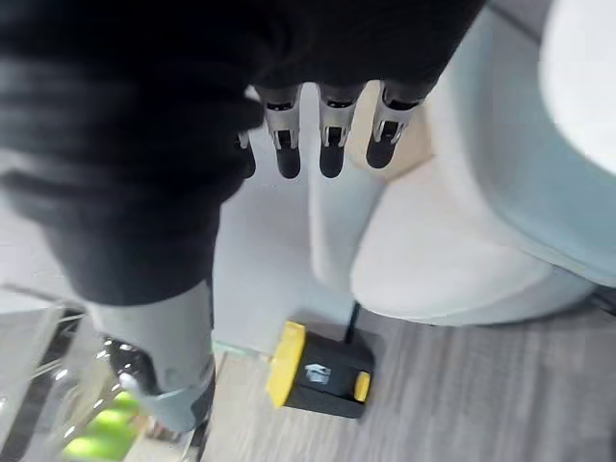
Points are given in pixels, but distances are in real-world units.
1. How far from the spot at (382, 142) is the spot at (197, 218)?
14.1 centimetres
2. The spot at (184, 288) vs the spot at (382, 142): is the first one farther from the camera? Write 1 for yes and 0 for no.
0
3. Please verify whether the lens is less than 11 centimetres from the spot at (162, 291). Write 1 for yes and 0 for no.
1
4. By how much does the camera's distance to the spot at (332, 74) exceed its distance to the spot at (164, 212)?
2.2 centimetres
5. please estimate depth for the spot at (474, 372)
85.0 centimetres
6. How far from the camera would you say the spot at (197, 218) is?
6.0 centimetres
